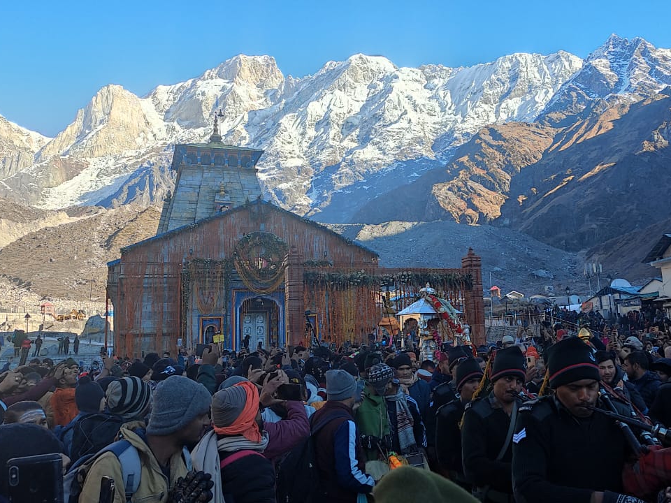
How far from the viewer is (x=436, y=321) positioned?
20242 millimetres

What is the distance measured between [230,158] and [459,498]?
41.1 meters

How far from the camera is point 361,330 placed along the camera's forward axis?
23.7 m

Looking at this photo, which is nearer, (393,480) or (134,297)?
(393,480)

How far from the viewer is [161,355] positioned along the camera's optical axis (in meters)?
27.1

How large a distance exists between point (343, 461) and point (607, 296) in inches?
1713

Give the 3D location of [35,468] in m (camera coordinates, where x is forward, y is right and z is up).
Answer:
(2.45, -1.17, -0.85)

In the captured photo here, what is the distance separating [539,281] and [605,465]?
76.0m

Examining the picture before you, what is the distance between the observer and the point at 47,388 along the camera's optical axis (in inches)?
287

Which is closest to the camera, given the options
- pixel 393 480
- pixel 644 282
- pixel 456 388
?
pixel 393 480

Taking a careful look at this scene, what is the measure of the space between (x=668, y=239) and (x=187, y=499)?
40.3 metres

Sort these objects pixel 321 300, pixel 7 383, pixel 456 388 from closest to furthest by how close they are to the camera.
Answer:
pixel 456 388
pixel 7 383
pixel 321 300

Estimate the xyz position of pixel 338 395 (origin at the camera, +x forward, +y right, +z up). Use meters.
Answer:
(4.73, 0.03, -1.11)

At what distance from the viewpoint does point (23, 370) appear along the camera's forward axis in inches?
395

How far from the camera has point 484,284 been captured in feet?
236

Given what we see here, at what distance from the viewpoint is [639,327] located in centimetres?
2986

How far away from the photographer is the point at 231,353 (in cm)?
1861

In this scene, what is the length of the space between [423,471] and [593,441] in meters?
1.89

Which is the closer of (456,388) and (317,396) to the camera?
(456,388)

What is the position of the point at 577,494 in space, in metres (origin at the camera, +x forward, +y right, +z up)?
(3.00, 1.22, -1.22)

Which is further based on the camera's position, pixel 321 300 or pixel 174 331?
pixel 174 331

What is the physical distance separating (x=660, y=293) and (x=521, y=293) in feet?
83.1

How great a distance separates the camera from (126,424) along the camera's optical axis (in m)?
3.50
